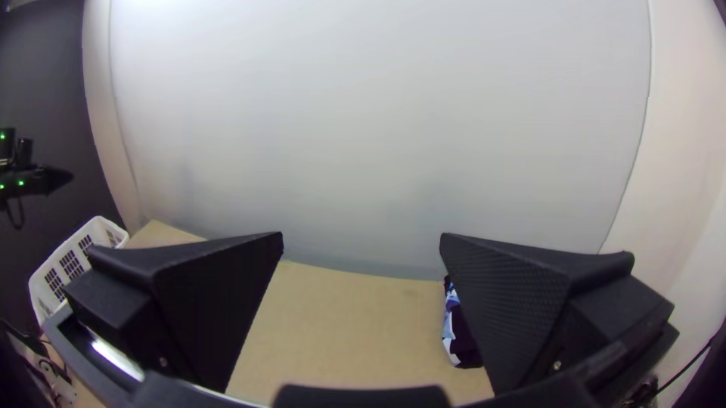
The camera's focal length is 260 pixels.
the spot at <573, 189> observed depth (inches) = 19
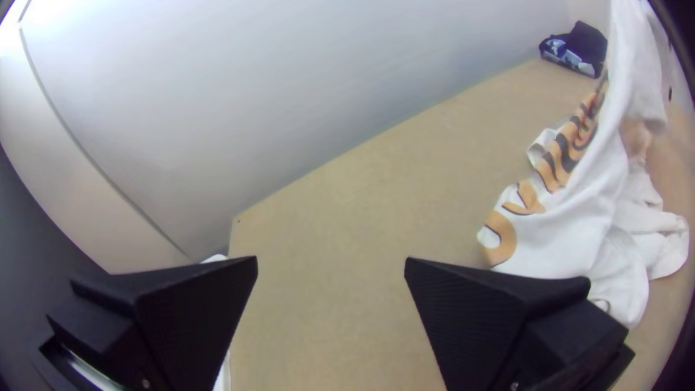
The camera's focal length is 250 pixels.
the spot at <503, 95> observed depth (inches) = 16
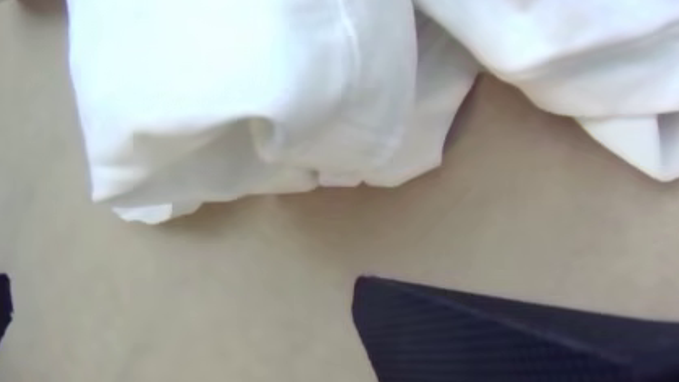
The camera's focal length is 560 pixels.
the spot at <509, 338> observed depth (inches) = 3
